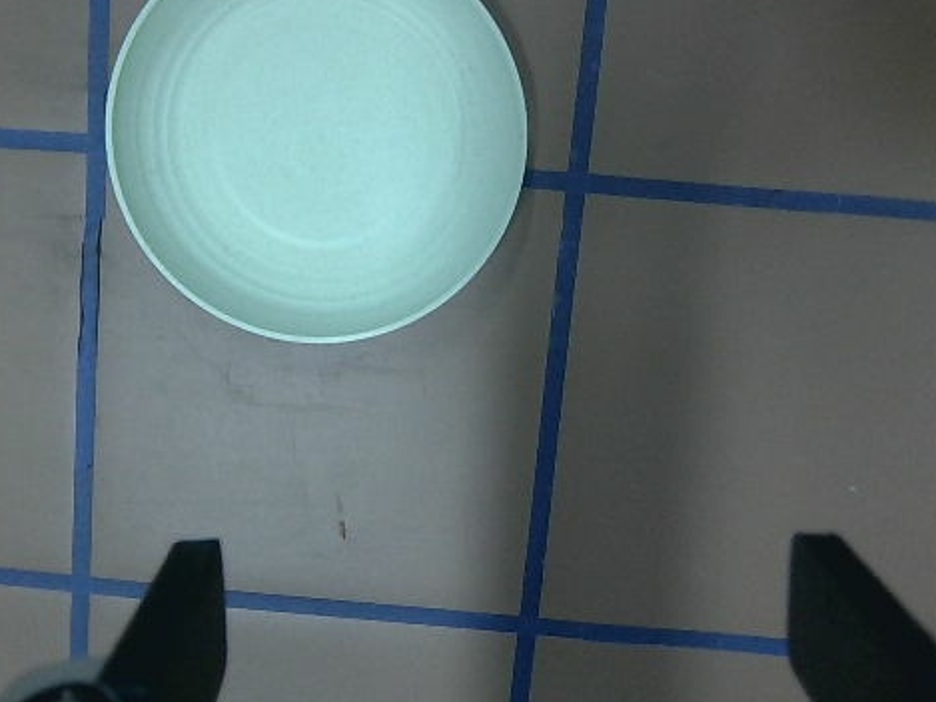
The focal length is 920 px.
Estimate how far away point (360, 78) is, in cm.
45.6
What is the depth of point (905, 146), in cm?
45.8
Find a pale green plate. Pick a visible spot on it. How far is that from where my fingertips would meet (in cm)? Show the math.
Where the fingertips would meet: pixel (499, 559), depth ≈ 16.0 cm
Pale green plate: pixel (318, 100), depth ≈ 45.8 cm
Ahead = object depth - fingertip depth = 45.8 - 16.0 = 29.8 cm
Right of the fingertips ≈ -6.8 cm
Down from the fingertips ≈ -12.0 cm
Distance = √(ahead² + right² + down²) = √(29.8² + (-6.8)² + (-12.0)²) = 32.8 cm
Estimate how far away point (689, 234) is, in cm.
46.7
